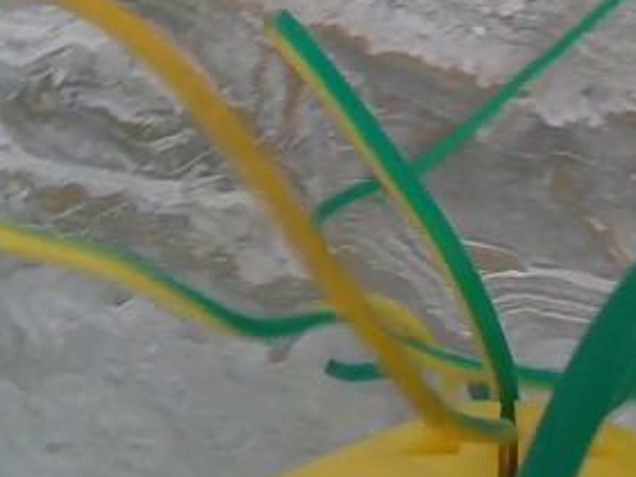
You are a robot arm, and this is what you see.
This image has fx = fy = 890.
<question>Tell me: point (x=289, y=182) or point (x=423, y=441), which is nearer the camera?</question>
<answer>Point (x=423, y=441)</answer>
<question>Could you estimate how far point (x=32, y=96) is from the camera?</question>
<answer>18.9 centimeters</answer>
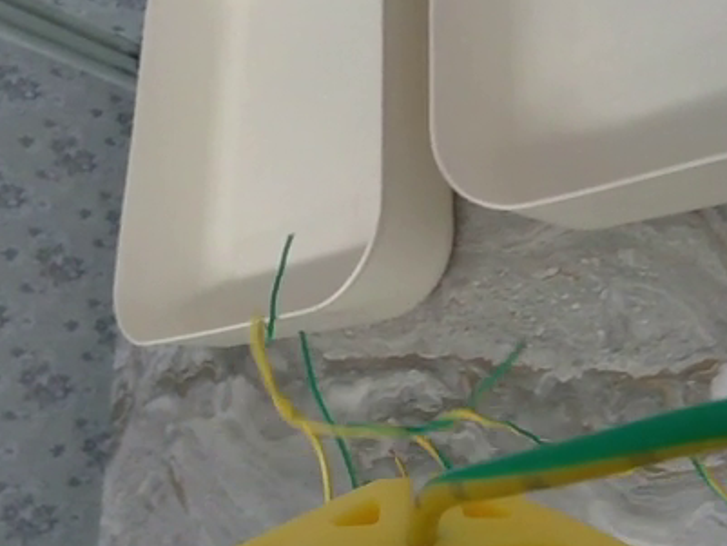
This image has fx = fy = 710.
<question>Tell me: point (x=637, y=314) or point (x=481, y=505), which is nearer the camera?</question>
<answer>Point (x=481, y=505)</answer>
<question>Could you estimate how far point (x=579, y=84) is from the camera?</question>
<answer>36.0 centimeters</answer>
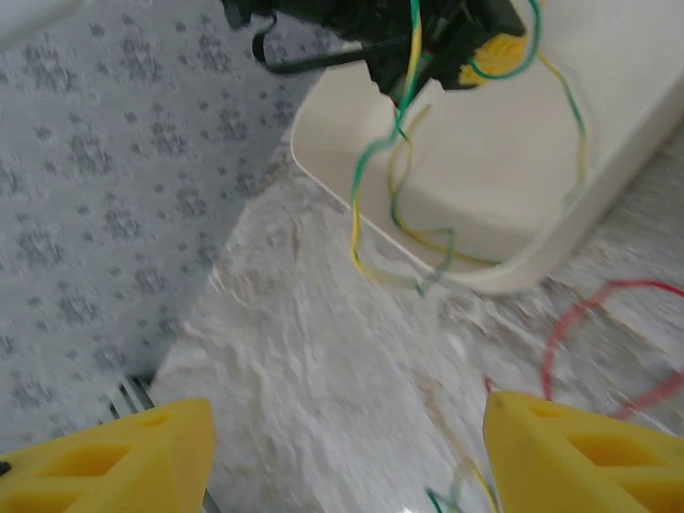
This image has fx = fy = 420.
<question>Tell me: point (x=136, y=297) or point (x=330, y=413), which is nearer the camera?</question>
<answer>Point (x=330, y=413)</answer>
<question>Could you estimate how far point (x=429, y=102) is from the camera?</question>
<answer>39.4 centimeters</answer>
